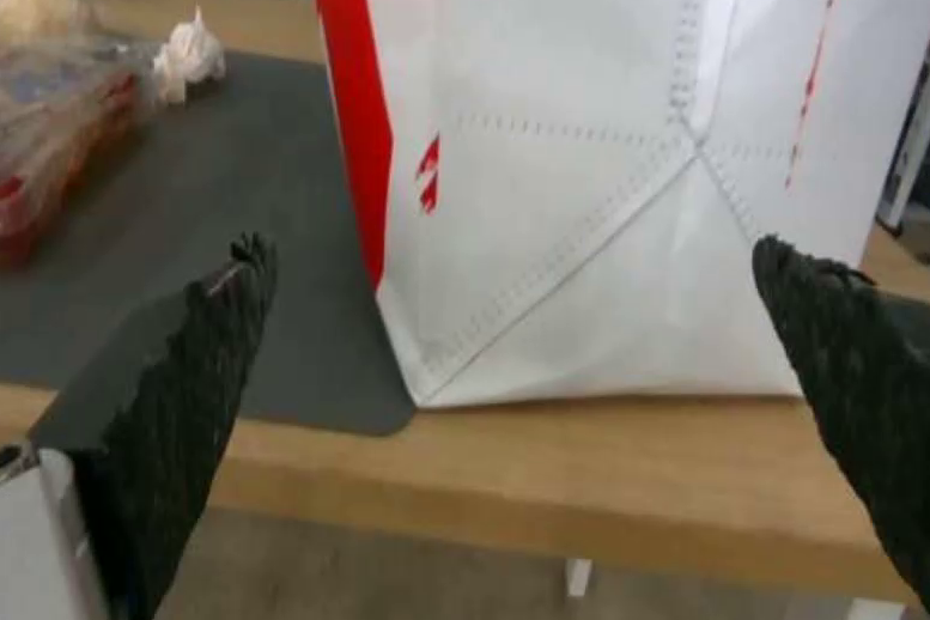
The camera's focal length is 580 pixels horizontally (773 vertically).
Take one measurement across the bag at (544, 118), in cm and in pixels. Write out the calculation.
Actual size ≈ 23.6 cm
Edges: (338, 118), (903, 118)
Size in pixels = 903 − 338 = 565 px
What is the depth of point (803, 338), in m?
0.114
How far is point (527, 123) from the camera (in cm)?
21.7
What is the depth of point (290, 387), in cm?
25.1
